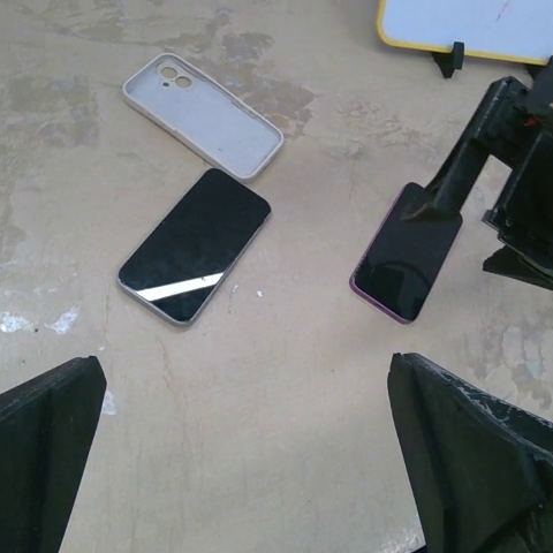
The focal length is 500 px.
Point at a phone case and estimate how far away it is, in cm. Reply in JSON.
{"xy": [173, 92], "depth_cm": 48.0}
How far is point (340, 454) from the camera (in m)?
0.388
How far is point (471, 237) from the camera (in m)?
0.514
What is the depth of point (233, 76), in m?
0.512
